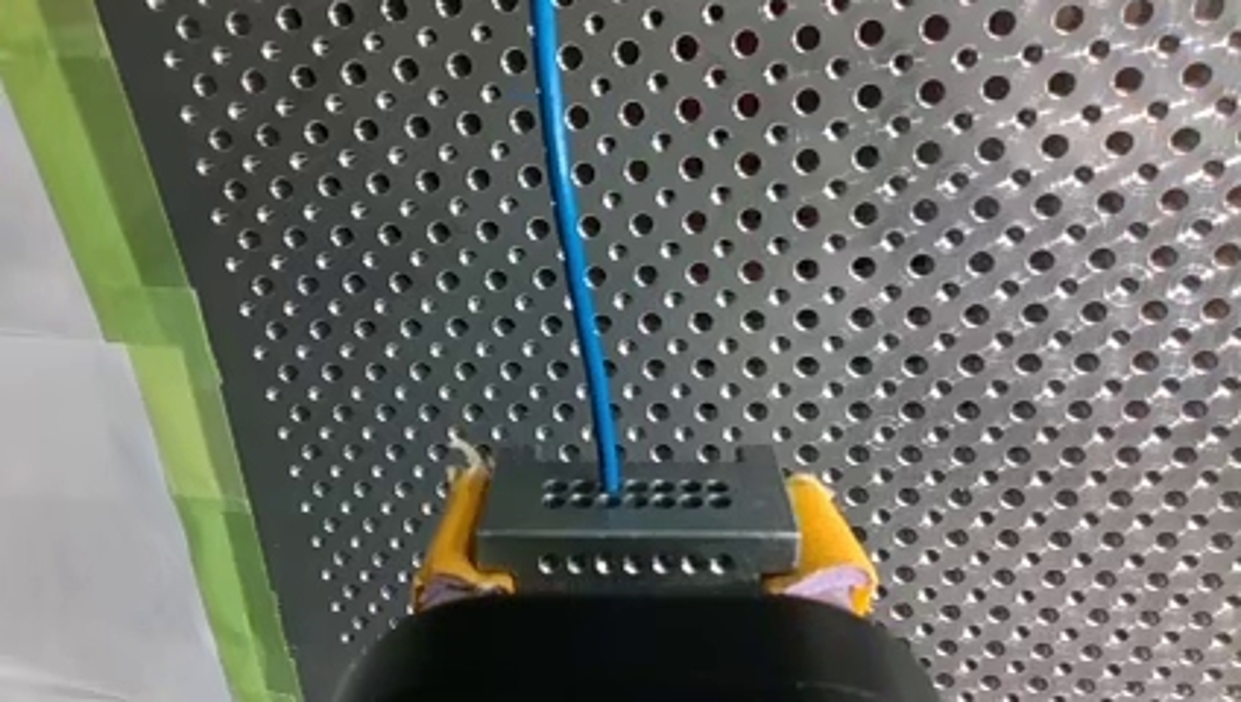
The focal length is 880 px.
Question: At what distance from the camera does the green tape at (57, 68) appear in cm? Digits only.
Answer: 33.6

